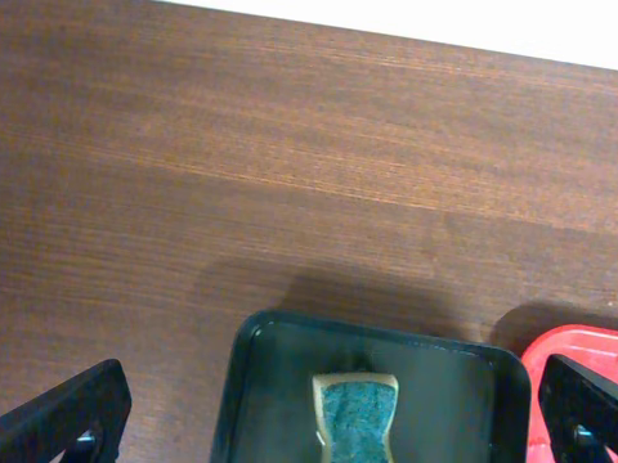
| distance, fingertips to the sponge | 188 millimeters. |
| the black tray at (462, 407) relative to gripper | Right 89 millimeters; down 166 millimeters; forward 138 millimeters. |
